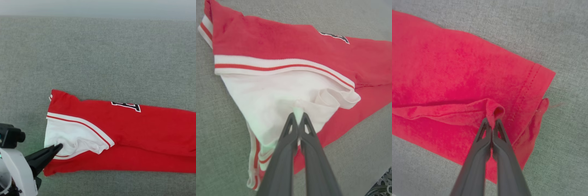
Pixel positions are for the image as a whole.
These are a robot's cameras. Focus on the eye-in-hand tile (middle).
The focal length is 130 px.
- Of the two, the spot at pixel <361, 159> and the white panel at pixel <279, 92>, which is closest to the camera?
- It looks like the white panel at pixel <279, 92> is nearer.
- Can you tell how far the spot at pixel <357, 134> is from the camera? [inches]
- The camera is 7.7 inches from the spot at pixel <357, 134>.
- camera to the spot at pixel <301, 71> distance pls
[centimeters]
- About 15.4 centimeters from the camera.
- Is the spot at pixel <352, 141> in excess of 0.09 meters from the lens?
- yes
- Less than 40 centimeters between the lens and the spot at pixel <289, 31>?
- yes
